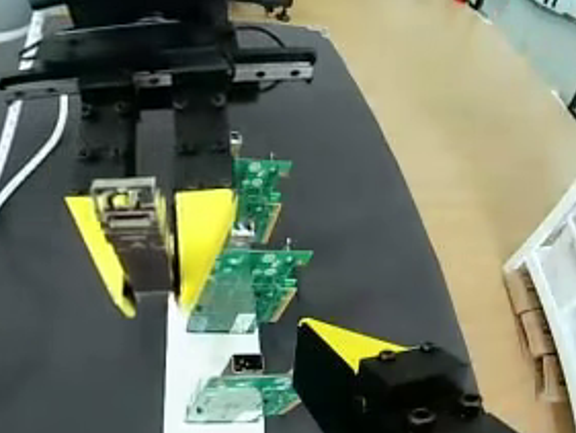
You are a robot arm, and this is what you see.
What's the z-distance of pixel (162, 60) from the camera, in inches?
The depth is 6.1 in.
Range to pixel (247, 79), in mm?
It's 176 mm away.
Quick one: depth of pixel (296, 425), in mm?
336 mm from the camera.
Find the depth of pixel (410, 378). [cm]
That's 8.1 cm.
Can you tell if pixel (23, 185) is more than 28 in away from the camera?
No.
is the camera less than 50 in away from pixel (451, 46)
No.
